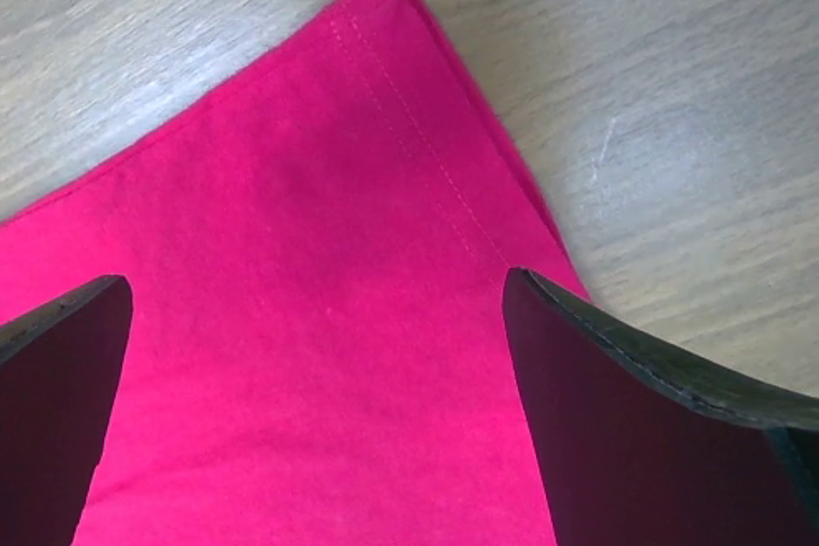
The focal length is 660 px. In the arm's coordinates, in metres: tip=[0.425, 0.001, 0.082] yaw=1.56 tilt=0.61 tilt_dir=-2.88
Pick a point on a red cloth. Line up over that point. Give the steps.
Red cloth: at (313, 235)
Where the gripper would land: (352, 218)
Gap right in the picture ≈ -0.013 m
Gap up in the picture ≈ -0.006 m
Picture right, in the arm's axes = (cos(yaw), sin(yaw)) = (cos(1.56), sin(1.56)) = (0.011, 1.000)
Picture up, in the arm's axes = (-sin(yaw), cos(yaw)) = (-1.000, 0.011)
Move = gap right × picture right + gap up × picture up = -0.013 × (0.011, 1.000) + (-0.006) × (-1.000, 0.011) = (0.006, -0.013) m
Goal = tip + move = (0.425, 0.001) + (0.006, -0.013) = (0.431, -0.012) m
Distance to move = √(0.006² + (-0.013)²) = 0.014 m
Lined up before the move (within 0.02 m)? 0.014 < 0.02, so yes
